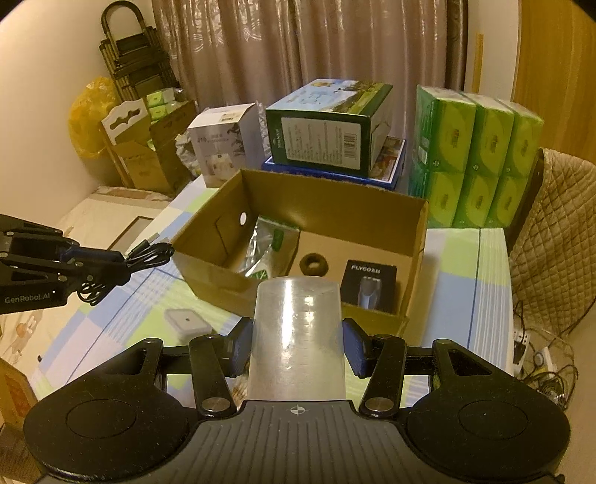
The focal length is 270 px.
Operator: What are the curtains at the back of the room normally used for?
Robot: They are normally used to cover a window and block light or give privacy.
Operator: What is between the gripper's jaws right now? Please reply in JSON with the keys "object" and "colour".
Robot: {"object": "frosted plastic cylinder", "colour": "translucent white"}
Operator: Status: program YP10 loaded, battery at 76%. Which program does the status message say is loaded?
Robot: YP10
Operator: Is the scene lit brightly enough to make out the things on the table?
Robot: Yes, clearly lit
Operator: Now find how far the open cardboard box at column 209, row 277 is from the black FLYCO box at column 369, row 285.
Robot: 22.5 centimetres.
